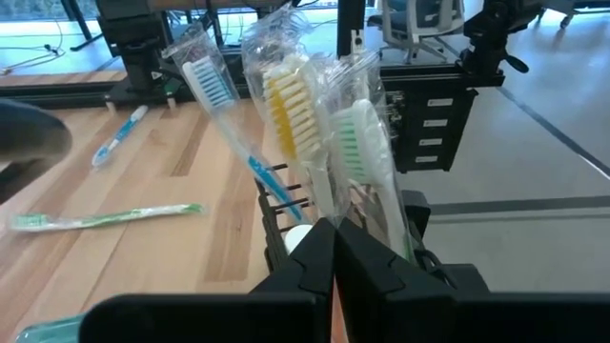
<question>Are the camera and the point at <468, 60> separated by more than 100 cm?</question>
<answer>No</answer>
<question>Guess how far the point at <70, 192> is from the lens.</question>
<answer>About 36.6 cm</answer>
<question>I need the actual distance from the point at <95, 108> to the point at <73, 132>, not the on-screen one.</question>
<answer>About 8.8 cm</answer>
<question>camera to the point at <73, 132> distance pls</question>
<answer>About 47.8 cm</answer>
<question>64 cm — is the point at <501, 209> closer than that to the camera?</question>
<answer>No</answer>
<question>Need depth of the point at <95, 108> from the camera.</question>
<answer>About 54.7 cm</answer>
